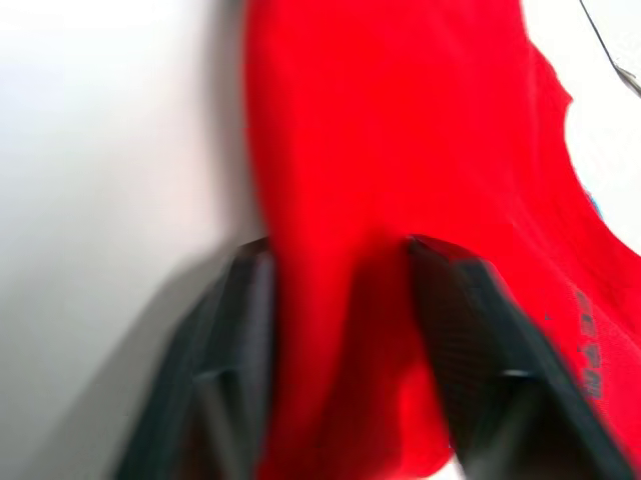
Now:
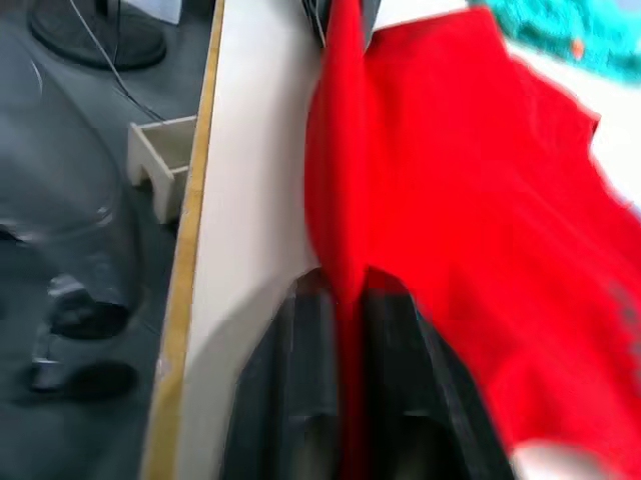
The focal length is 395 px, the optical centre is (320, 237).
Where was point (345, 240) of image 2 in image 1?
moved
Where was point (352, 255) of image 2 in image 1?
moved
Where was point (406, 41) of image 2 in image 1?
out of view
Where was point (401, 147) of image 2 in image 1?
out of view
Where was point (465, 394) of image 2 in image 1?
on the gripper
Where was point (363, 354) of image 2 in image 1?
on the gripper
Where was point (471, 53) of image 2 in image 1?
out of view
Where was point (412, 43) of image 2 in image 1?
out of view
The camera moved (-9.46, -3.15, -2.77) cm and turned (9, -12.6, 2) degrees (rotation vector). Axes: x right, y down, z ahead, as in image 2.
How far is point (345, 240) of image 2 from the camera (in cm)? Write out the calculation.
Match in image 1: it moved, so can't triangulate
Depth by eye ≈ 9.4 cm
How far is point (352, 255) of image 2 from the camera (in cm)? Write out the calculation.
Match in image 1: it moved, so can't triangulate
Depth by eye ≈ 9.0 cm
